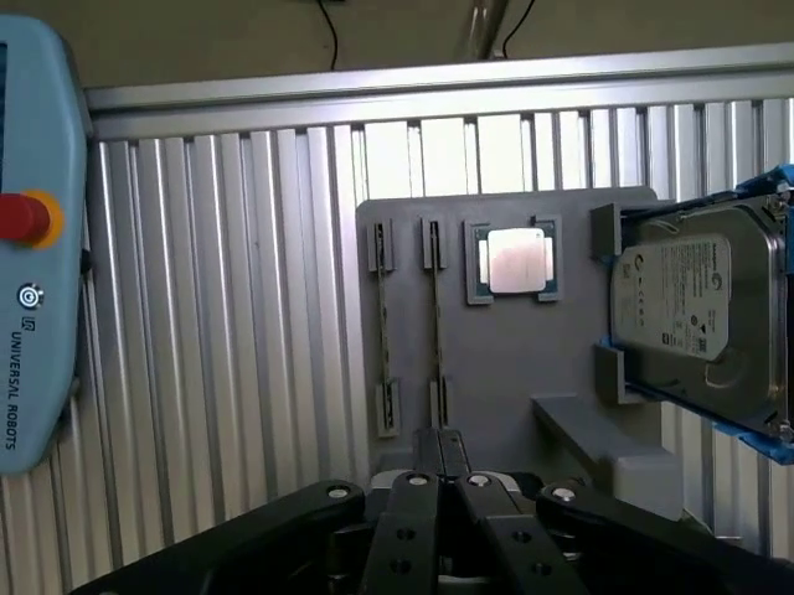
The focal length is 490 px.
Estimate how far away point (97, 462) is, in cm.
35.6
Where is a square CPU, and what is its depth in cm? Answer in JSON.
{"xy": [516, 264], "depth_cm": 32.4}
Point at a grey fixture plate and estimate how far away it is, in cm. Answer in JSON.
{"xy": [495, 373], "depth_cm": 34.1}
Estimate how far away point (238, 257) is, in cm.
34.8
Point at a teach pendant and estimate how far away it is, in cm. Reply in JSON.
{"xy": [31, 249], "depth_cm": 30.5}
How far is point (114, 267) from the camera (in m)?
0.350
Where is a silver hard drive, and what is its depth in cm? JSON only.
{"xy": [701, 317], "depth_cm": 23.6}
